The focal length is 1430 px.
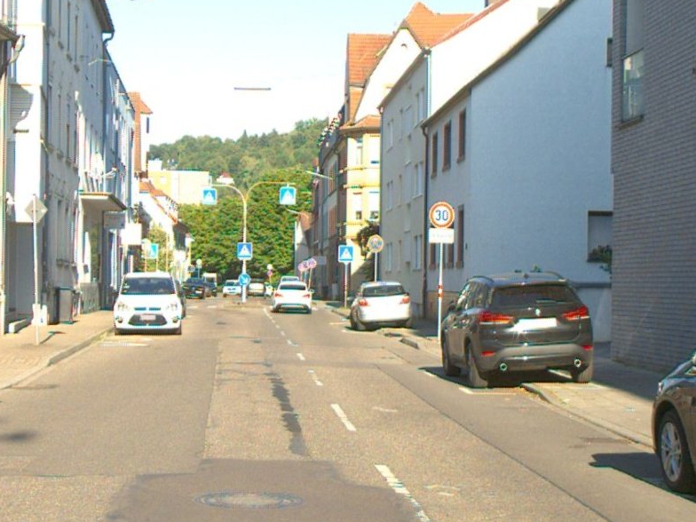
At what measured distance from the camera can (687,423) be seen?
37.5 ft

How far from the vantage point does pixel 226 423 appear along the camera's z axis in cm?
1540

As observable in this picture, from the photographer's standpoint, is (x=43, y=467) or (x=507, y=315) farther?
(x=507, y=315)

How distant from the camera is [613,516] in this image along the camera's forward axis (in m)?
10.2

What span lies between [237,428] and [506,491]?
14.9 ft

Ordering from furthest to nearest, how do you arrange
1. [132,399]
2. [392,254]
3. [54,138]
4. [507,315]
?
1. [392,254]
2. [54,138]
3. [507,315]
4. [132,399]

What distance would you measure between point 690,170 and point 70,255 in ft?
93.3

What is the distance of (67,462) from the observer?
11937 millimetres

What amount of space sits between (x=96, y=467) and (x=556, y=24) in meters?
35.0

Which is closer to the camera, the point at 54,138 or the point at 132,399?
the point at 132,399

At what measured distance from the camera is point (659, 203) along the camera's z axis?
79.8 feet

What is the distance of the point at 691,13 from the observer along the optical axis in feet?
74.6

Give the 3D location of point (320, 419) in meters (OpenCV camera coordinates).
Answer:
(-0.32, 1.70, 16.20)

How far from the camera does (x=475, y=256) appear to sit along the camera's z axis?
44.0 metres

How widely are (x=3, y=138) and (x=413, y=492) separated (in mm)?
23940

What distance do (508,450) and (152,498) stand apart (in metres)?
4.86

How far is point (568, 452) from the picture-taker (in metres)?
13.8

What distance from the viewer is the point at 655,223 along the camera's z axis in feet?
80.5

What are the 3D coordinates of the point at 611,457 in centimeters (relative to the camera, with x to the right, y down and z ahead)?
(242, 173, 1349)

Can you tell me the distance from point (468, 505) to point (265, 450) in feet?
11.2

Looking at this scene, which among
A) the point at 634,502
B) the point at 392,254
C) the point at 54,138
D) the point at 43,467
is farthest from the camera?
the point at 392,254

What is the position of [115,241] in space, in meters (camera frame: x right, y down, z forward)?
(-11.07, -0.91, 67.85)

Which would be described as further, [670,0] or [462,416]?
[670,0]
